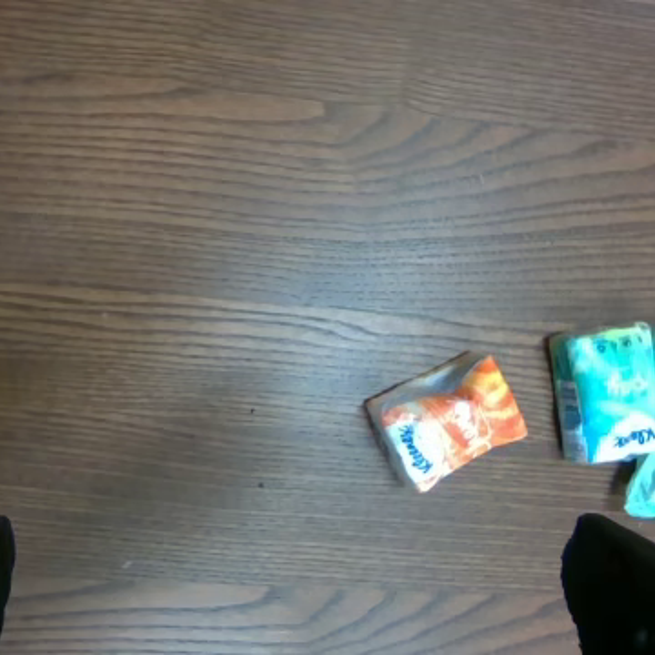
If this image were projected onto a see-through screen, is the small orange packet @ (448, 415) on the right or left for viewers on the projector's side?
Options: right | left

right

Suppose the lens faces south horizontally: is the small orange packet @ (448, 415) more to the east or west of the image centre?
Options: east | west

west

